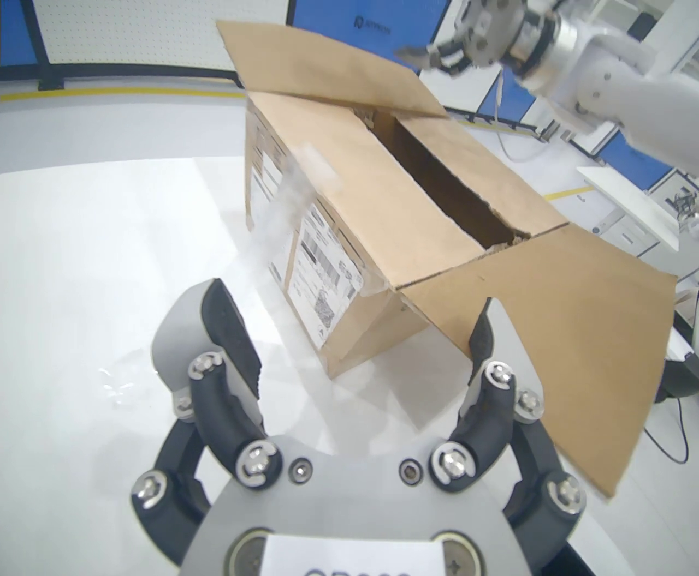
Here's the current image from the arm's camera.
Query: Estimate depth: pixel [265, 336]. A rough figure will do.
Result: 275 millimeters, roughly.
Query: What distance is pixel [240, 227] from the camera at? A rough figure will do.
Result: That's 348 millimeters.
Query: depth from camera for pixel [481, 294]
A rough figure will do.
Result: It's roughly 160 millimeters from the lens.
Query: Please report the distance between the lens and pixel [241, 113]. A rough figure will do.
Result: Approximately 1777 millimeters.
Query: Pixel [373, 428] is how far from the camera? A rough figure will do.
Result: Its depth is about 257 millimeters.
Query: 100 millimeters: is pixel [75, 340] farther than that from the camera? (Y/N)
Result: Y
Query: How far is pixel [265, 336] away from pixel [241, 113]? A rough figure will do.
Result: Best guess: 2101 millimeters.
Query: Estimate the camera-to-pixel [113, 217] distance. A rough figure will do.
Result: Depth: 293 millimeters.
